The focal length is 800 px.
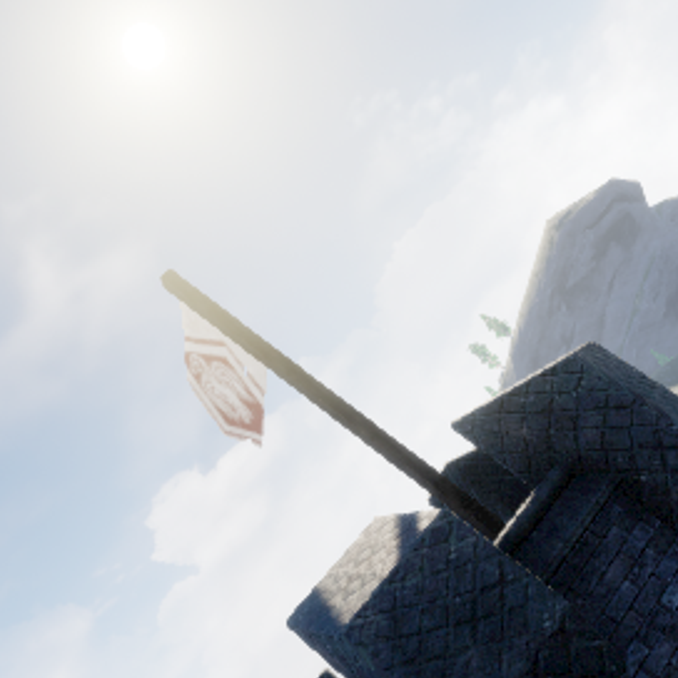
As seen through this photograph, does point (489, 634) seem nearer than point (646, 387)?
Yes

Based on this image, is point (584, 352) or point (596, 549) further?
point (584, 352)

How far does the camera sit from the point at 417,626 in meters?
5.85

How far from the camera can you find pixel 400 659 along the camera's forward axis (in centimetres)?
572

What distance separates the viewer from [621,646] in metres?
6.40

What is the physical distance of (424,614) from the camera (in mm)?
5908

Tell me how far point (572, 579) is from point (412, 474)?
83.7 inches

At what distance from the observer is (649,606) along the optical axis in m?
6.59

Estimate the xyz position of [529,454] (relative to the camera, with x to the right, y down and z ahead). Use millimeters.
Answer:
(1743, 1132, 7413)

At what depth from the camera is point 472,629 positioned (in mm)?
5877

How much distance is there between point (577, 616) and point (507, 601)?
542 mm

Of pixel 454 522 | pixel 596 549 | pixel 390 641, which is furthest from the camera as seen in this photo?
pixel 596 549

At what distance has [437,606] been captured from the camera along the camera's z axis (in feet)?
19.5

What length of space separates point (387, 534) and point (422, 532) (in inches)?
24.9

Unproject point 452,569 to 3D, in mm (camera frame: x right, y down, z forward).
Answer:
(869, 1832, 6109)

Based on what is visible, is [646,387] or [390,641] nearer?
[390,641]

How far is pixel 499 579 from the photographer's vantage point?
6.10 meters

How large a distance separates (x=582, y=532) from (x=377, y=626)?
2.08 m

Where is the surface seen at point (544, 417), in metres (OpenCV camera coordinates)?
(1.85, 0.78, 7.34)

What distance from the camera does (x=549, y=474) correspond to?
7225mm

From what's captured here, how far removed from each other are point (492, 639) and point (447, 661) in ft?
1.26

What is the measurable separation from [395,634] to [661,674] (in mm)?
2249

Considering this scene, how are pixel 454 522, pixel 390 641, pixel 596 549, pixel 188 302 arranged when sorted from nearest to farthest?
1. pixel 390 641
2. pixel 454 522
3. pixel 596 549
4. pixel 188 302
